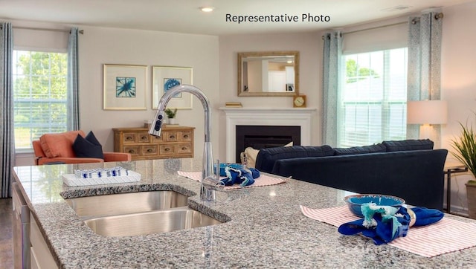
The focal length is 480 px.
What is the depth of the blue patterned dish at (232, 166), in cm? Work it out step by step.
Endpoints: (214, 170), (244, 167)
Real size ≈ 14.2 cm
Size in the image = sqrt((244 - 214)^2 + (170 - 167)^2) = 30 px
Depth = focal length * real size / size in the image = 480 * 14.2 / 30 = 227.2 cm
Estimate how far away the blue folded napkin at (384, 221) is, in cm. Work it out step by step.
Endpoints: (337, 230), (444, 214)
Real size ≈ 29.0 cm
Size in the image = sqrt((444 - 337)^2 + (230 - 214)^2) = 108 px
Depth = focal length * real size / size in the image = 480 * 29.0 / 108 = 128.9 cm
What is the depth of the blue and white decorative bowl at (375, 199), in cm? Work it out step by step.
Endpoints: (346, 203), (405, 203)
Real size ≈ 18.9 cm
Size in the image = 405 - 346 = 59 px
Depth = focal length * real size / size in the image = 480 * 18.9 / 59 = 153.8 cm
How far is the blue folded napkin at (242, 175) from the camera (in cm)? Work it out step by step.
Endpoints: (220, 175), (260, 175)
Real size ≈ 17.6 cm
Size in the image = 260 - 220 = 40 px
Depth = focal length * real size / size in the image = 480 * 17.6 / 40 = 211.2 cm
